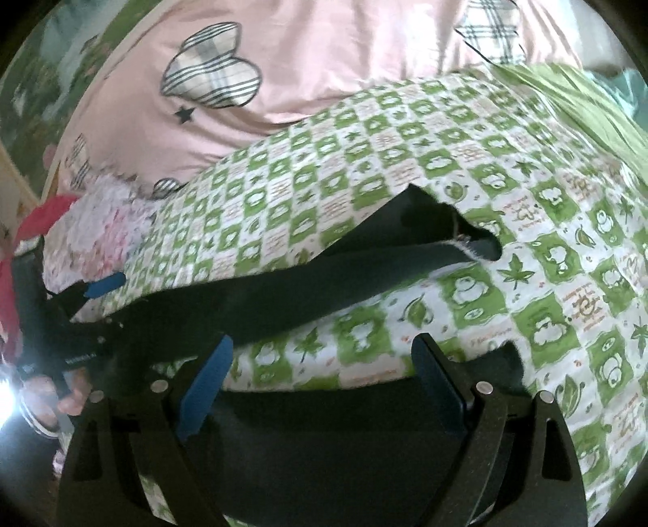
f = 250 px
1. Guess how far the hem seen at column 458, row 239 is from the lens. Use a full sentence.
Seen from the camera, the hem seen at column 458, row 239 lies at a depth of 5.5 in.
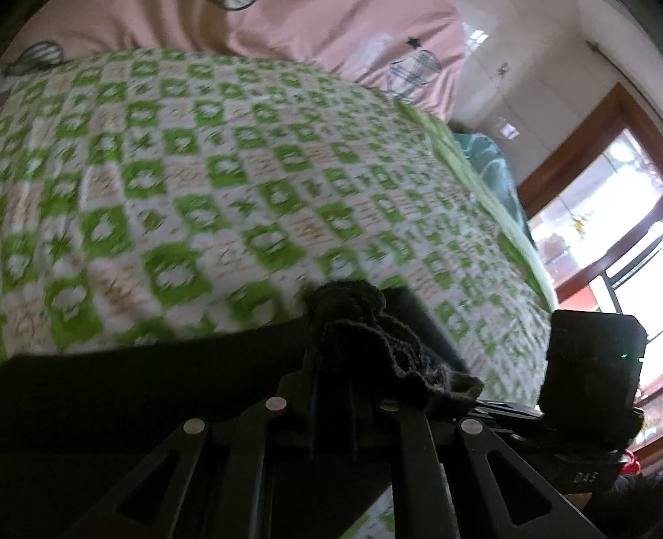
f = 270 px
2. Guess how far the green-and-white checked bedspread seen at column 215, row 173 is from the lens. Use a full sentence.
Seen from the camera, the green-and-white checked bedspread seen at column 215, row 173 lies at a depth of 8.6 in.
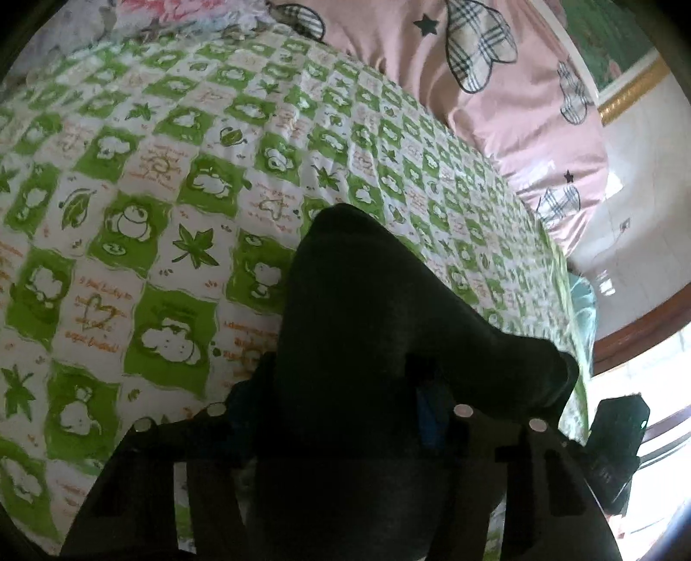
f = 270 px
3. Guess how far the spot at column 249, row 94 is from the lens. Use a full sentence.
Seen from the camera, the spot at column 249, row 94 lies at a depth of 7.2 in.
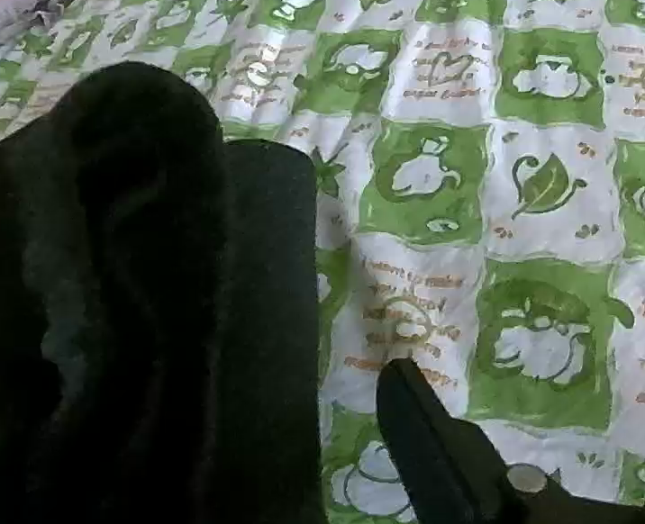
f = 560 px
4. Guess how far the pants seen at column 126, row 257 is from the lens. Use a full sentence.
Seen from the camera, the pants seen at column 126, row 257 lies at a depth of 4.2 in.
